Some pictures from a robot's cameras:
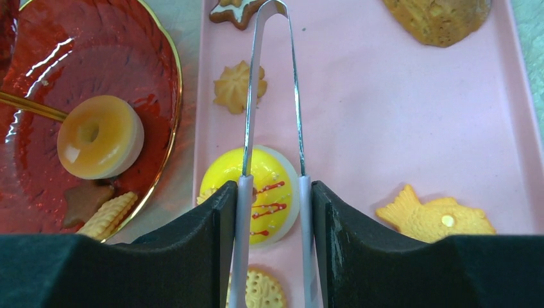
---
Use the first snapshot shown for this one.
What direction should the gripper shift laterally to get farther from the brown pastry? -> Left
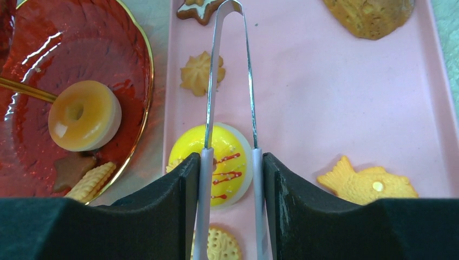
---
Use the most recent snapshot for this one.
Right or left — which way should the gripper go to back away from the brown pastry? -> Left
